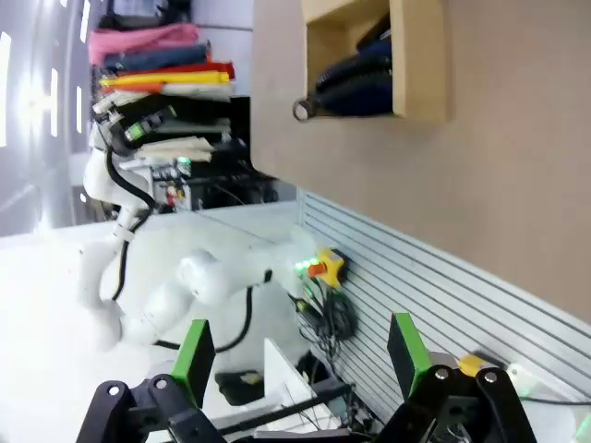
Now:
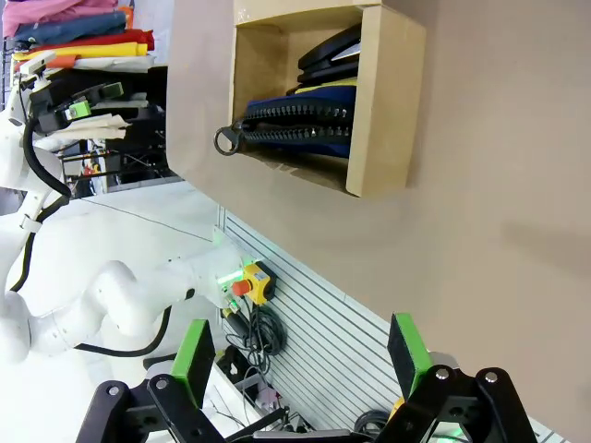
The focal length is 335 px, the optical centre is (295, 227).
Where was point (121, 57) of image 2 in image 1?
[204, 85]
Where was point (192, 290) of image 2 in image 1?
[270, 271]
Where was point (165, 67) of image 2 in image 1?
[247, 97]
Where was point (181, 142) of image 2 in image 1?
[264, 141]
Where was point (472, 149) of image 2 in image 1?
[487, 78]
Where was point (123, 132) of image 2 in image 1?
[209, 155]
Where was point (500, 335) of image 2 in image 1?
[541, 232]
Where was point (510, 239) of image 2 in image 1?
[529, 140]
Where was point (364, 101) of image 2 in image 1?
[397, 47]
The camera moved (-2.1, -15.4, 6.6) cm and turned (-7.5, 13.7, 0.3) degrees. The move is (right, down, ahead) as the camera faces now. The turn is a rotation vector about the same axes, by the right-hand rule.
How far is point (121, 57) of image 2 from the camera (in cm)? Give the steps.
In image 1: (204, 85)
Lens distortion: too large to triangulate
Depth ~ 138.8 cm
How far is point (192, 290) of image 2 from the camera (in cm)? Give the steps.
In image 1: (270, 271)
Lens distortion: small
With the camera's turn undone = (270, 271) rotated by (7.5, -13.7, -0.3) degrees = (187, 228)
Disparity in y = 228 - 290 = -62 px
Pixels from centre = 228 - 227 = 1 px
Depth = (focal length * move down - pixels from centre * move ahead) / disparity = (335 * (-15.4) - 1 * 6.6) / (-62) = (-5159 - 6.6) / (-62) = -5165.6 / (-62) = 83.3 cm
